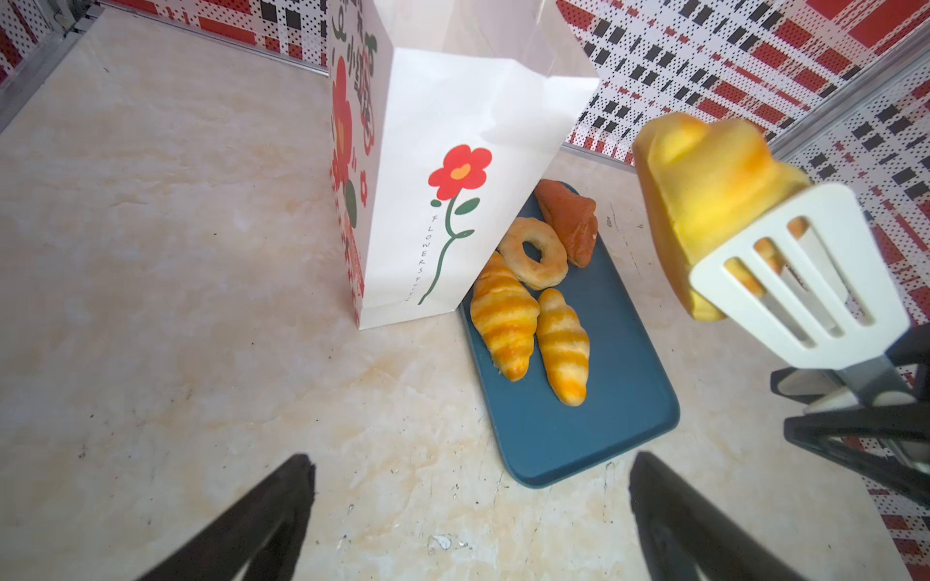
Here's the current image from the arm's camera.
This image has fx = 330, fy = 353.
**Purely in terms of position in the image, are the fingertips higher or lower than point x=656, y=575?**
Higher

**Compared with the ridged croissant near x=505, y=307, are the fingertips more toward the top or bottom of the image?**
Bottom

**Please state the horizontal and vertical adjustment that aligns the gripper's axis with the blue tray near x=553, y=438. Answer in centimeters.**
9.3 centimeters right, 21.2 centimeters down

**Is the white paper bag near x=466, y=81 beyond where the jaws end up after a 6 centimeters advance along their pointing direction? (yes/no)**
Yes

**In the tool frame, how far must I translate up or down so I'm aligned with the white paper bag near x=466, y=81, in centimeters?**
9.8 centimeters up

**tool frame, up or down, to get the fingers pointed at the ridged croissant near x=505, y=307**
Down

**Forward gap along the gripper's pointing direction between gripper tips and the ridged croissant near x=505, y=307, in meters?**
0.246 meters

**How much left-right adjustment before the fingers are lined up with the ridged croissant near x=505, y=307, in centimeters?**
4.0 centimeters right

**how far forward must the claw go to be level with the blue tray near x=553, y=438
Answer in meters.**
0.189 meters

